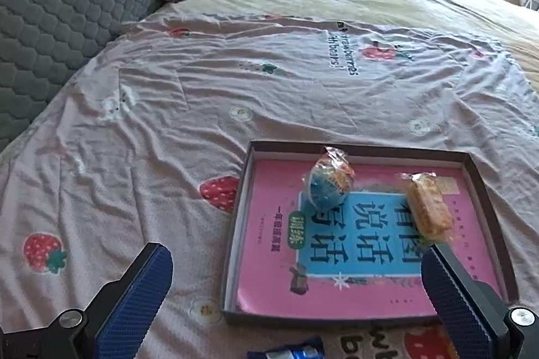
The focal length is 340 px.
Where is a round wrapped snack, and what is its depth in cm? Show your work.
Pixel: (330, 183)
Edges: (311, 208), (345, 157)
Apparent size = sqrt((345 - 311)**2 + (208 - 157)**2) = 61 px
True size ~ 7.1 cm
Depth = focal length * true size / apparent size = 340 * 7.1 / 61 = 39.6 cm
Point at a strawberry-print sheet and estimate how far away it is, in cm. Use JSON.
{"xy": [251, 84], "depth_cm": 57.2}
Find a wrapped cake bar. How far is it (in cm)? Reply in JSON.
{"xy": [427, 208], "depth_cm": 36.8}
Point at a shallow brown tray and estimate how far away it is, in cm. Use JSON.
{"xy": [493, 216], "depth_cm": 36.4}
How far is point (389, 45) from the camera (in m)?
0.730
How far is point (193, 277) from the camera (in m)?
0.327
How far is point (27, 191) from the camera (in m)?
0.364
